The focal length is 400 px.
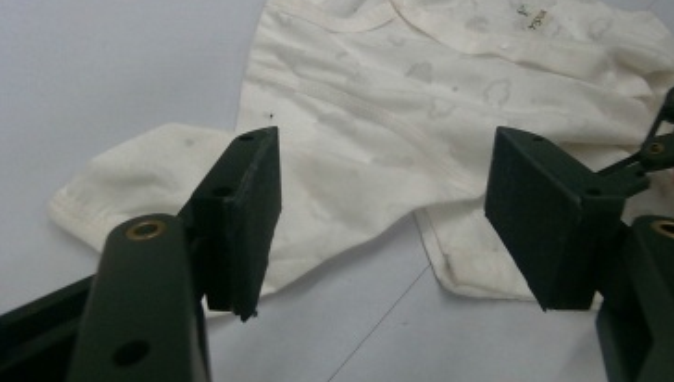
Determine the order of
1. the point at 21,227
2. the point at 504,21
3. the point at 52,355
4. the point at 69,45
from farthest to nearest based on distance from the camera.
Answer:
the point at 504,21, the point at 69,45, the point at 21,227, the point at 52,355

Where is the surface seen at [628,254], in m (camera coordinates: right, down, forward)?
(0.053, 0.012, 0.070)

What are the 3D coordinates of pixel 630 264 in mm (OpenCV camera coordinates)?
(53, 13, 68)

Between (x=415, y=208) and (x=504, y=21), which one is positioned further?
(x=504, y=21)

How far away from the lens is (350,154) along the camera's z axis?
0.20 meters

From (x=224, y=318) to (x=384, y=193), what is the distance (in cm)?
9.0

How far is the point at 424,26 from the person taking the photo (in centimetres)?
25.1

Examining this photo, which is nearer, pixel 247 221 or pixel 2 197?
pixel 247 221

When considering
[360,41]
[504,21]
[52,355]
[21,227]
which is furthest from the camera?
[504,21]

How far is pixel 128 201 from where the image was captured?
175mm

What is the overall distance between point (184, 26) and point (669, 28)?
35.1cm

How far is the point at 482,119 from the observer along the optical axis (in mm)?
226

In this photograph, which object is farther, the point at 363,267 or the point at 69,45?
the point at 69,45

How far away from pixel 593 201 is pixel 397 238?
0.12m

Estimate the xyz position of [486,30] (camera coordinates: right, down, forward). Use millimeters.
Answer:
(98, -106, 260)

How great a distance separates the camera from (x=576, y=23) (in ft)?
0.92

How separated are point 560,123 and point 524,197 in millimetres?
162

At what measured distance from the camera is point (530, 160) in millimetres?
91

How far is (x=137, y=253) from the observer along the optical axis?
0.07 metres

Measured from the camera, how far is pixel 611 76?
10.34 inches

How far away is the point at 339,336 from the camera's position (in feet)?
0.54

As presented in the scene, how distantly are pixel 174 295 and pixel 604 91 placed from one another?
10.98 inches

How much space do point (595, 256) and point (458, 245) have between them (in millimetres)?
115
